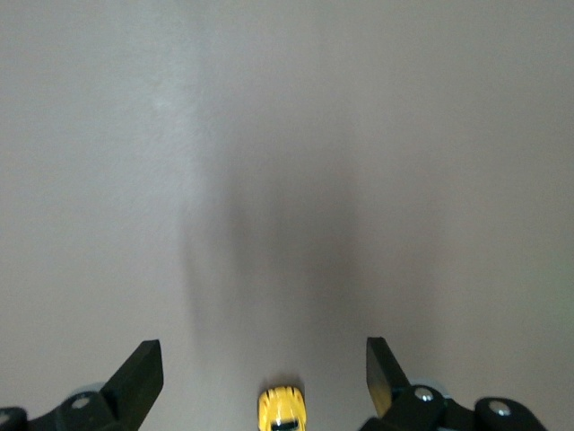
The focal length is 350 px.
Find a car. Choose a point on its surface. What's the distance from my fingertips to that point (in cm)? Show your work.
Where the fingertips would meet: pixel (266, 343), depth ≈ 16.4 cm
Car: pixel (281, 409), depth ≈ 31.6 cm
Ahead = object depth - fingertip depth = 31.6 - 16.4 = 15.2 cm
Right of the fingertips ≈ 0.4 cm
Down from the fingertips ≈ 11.7 cm
Distance = √(ahead² + right² + down²) = √(15.2² + 0.4² + 11.7²) = 19.2 cm
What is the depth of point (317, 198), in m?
0.322
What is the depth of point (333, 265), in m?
0.336
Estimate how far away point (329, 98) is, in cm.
31.0
